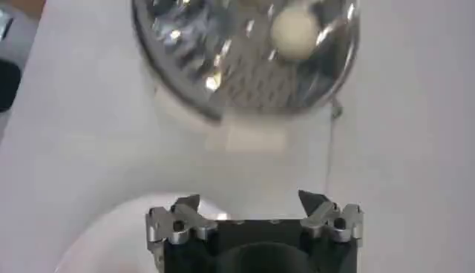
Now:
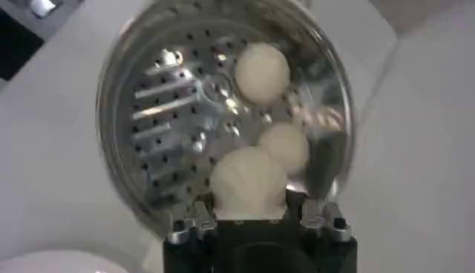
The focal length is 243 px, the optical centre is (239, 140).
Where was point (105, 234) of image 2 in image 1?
[161, 191]
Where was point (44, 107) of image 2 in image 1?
[61, 98]
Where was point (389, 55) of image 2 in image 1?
out of view
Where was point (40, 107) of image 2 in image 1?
[58, 99]
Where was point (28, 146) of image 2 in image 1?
[63, 136]
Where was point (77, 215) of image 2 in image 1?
[132, 182]
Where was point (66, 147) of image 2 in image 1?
[96, 128]
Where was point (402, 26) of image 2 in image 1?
out of view
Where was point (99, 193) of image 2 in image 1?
[142, 158]
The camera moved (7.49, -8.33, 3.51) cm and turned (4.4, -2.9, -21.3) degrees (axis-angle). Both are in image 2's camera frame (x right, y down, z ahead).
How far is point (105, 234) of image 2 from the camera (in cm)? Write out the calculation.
In image 1: (161, 191)
Lens distortion: small
With the camera's turn undone = (161, 191) rotated by (-4.4, 2.9, 21.3) degrees = (157, 180)
Disparity in y = 180 - 234 = -54 px
Pixels from centre = 180 - 140 = 40 px
Depth = (focal length * move down - pixels from centre * move ahead) / disparity = (243 * (-8.33) - 40 * 3.51) / (-54) = (-2024.19 - 140.4) / (-54) = -2164.59 / (-54) = 40.1 cm
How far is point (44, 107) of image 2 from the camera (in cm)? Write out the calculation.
In image 1: (61, 98)
Lens distortion: small
With the camera's turn undone = (61, 98) rotated by (-4.4, 2.9, 21.3) degrees = (104, 61)
Disparity in x = 104 - 44 = 60 px
Pixels from centre = 104 - 239 = -135 px
Depth = (focal length * move right - pixels from centre * move ahead) / disparity = (243 * 7.49 - (-135) * 3.51) / 60 = (1820.07 - (-473.85)) / 60 = 2293.92 / 60 = 38.2 cm
